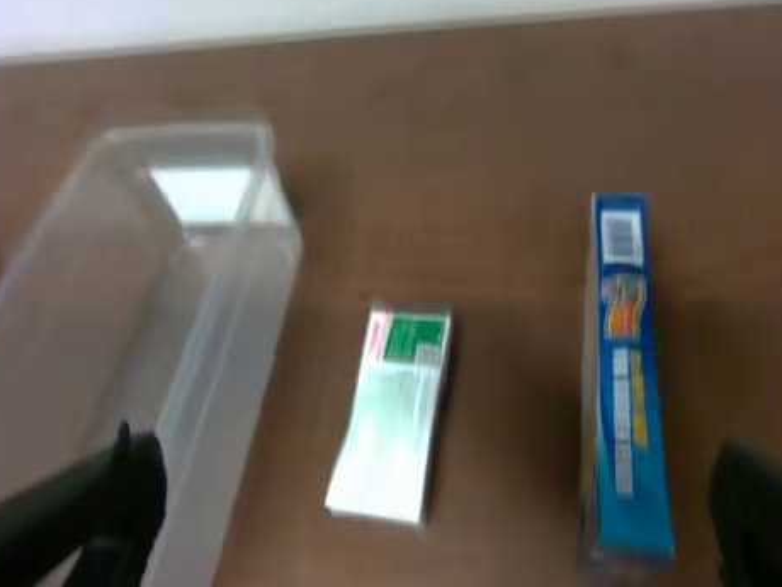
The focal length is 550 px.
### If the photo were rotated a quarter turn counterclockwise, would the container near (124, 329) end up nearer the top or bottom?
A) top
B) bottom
B

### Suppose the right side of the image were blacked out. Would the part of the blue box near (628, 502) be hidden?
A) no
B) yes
B

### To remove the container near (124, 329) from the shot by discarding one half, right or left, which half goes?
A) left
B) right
A

